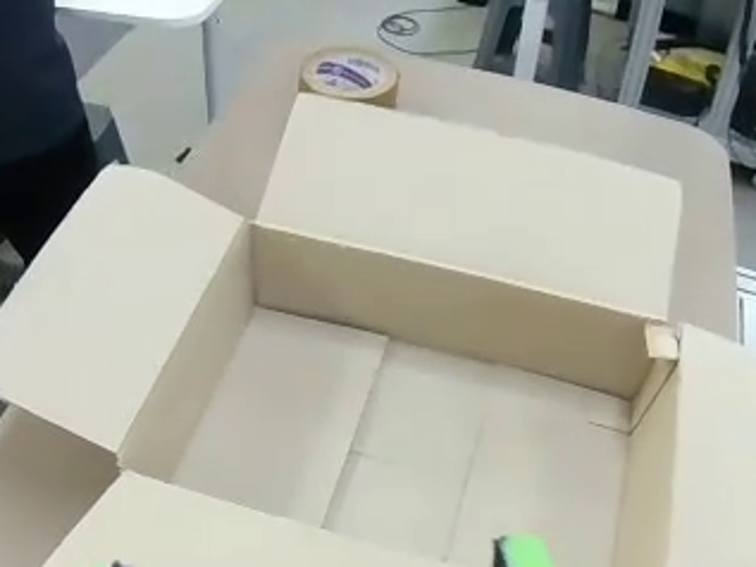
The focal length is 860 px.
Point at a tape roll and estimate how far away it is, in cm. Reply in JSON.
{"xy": [346, 75], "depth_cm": 95.9}
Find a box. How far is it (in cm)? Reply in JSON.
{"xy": [420, 365], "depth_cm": 72.5}
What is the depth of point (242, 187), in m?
0.882
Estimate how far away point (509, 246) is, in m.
0.672
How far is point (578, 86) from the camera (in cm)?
253.2
